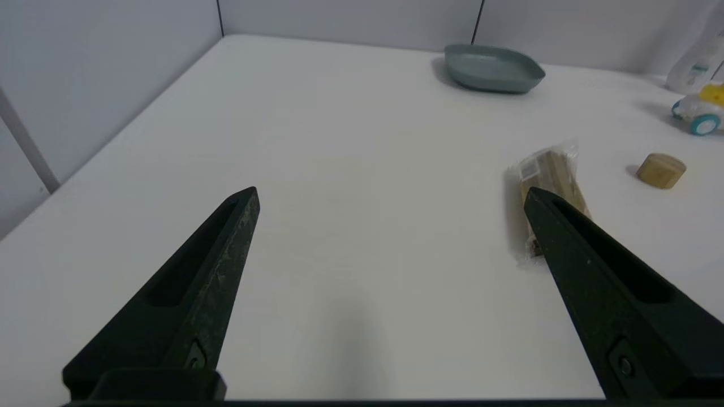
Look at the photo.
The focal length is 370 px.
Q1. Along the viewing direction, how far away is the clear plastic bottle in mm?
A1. 512

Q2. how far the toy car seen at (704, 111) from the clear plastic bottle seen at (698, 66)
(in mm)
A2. 146

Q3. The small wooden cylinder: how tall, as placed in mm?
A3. 22

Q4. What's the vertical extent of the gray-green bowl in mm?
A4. 23

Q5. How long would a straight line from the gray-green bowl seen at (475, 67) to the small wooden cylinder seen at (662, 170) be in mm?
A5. 285

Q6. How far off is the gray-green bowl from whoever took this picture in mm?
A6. 534

